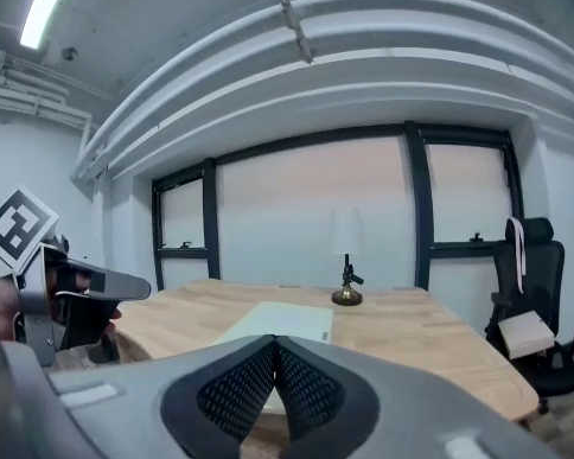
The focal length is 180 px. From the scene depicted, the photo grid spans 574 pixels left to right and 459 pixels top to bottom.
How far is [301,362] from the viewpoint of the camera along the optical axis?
75 millimetres

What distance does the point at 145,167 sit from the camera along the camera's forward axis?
1.551 m

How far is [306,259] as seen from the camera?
130.5 centimetres

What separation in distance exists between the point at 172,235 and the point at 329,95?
6.448 ft

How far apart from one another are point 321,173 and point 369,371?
1347 millimetres

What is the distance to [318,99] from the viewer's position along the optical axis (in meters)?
0.993

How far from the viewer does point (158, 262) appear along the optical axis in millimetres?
1835

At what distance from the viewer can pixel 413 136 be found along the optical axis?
1.036 meters

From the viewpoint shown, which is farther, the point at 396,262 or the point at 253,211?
the point at 253,211

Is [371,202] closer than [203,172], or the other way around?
[371,202]

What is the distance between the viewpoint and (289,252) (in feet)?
4.426

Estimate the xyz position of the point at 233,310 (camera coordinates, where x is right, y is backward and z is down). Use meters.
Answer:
(-0.209, -0.632, 0.310)

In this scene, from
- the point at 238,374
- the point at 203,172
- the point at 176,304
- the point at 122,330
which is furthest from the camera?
the point at 203,172

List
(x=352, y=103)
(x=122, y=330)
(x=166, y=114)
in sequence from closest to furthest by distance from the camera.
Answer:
(x=122, y=330) < (x=352, y=103) < (x=166, y=114)

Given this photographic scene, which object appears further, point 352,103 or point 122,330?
point 352,103

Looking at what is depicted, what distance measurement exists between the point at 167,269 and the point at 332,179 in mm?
1976

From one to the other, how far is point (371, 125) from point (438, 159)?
1.722 feet

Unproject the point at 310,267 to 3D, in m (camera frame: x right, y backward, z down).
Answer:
(0.171, -1.292, 0.278)

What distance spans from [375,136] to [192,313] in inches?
60.34

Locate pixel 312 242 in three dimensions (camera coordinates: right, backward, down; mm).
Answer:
(186, -1297, 93)

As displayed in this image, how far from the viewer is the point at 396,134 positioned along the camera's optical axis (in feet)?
3.680

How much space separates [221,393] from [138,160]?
2399mm

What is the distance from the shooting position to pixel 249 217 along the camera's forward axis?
147.9 cm
